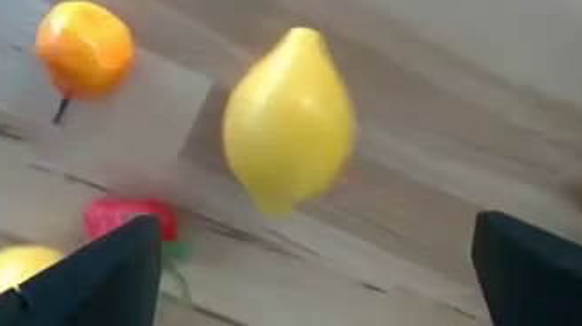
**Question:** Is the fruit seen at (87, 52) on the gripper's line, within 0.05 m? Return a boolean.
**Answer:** false

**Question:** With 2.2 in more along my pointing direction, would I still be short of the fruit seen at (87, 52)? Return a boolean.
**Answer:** true

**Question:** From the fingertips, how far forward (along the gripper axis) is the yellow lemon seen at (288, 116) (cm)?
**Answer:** 7.7

